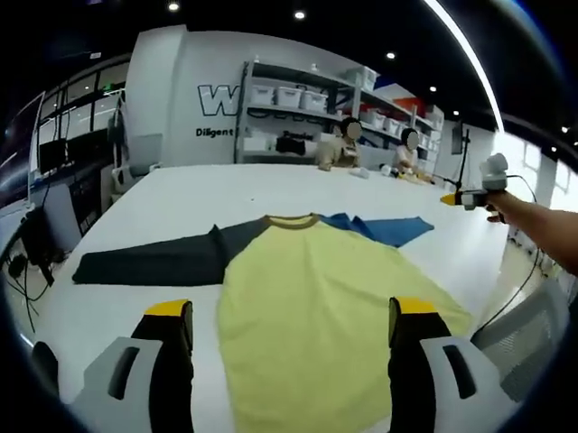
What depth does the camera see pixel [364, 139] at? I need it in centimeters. about 322.7cm
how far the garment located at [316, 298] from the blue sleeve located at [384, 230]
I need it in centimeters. about 30.3cm
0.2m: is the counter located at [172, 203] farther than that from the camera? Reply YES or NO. YES
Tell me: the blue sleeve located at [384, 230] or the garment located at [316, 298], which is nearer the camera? the garment
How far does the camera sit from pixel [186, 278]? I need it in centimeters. about 24.1cm
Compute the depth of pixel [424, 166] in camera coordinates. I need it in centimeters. about 375.8cm
